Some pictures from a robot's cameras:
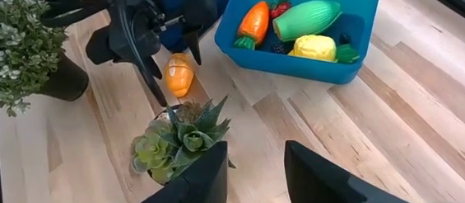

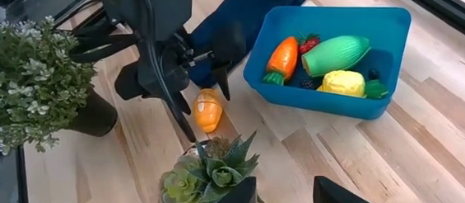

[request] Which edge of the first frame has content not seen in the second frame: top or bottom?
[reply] Bottom
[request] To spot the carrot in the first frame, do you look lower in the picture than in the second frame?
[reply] No
